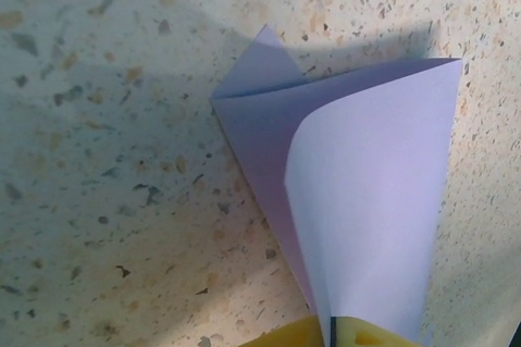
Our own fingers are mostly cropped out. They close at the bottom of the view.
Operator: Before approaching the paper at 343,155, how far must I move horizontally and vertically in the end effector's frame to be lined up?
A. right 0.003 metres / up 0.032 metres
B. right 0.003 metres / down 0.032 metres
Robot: A
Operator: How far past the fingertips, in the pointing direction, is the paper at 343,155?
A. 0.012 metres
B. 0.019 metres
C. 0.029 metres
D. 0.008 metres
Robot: C
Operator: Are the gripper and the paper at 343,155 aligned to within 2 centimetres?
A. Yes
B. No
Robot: B
